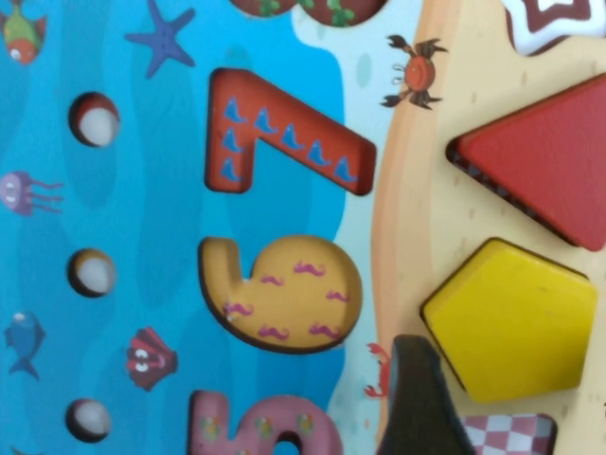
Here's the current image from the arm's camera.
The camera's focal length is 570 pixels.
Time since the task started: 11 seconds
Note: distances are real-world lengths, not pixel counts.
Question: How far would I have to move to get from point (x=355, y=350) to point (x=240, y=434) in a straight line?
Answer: 36 mm

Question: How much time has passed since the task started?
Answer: 11 seconds

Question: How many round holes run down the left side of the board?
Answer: There are three round holes down the left side.

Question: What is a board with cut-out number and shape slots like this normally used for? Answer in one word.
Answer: Learning

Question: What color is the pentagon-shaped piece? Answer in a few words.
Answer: Bright yellow

